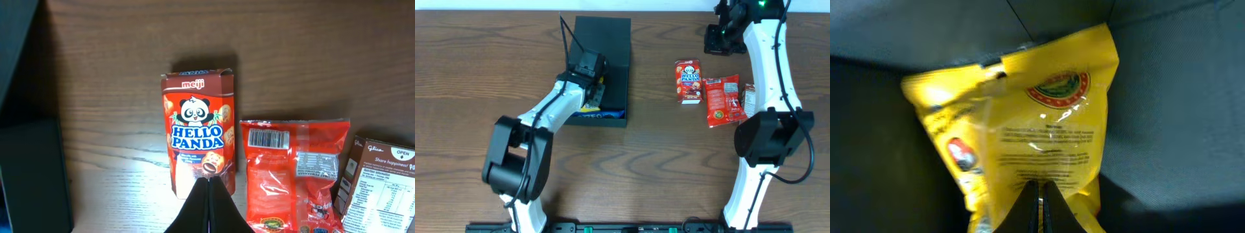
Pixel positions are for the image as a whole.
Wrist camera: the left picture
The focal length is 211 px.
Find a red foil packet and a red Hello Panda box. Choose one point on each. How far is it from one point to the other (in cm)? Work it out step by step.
Red foil packet: at (295, 172), depth ~ 22.7 cm
Red Hello Panda box: at (198, 129), depth ~ 22.6 cm
Gap in the image plane ~ 11.5 cm
Depth gap = 22.7 - 22.6 = 0.1 cm
Total distance = sqrt(gap in the image plane**2 + depth gap**2) = sqrt(11.5**2 + 0.1**2) = 11.5 cm
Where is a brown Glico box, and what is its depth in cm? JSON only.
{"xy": [382, 174], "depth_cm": 22.4}
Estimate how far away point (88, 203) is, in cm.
31.3
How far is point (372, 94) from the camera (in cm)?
23.3
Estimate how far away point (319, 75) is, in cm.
23.8
